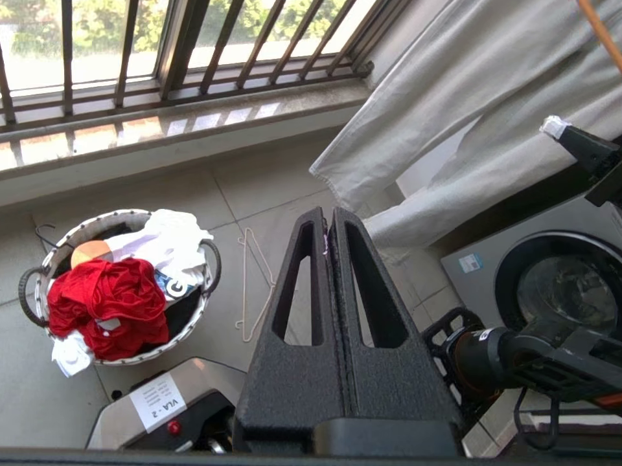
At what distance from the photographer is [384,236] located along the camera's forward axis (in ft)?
3.677

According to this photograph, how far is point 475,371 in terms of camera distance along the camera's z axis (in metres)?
0.619

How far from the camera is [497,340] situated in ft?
1.968

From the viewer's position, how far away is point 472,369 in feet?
2.049

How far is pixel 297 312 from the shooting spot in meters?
1.512
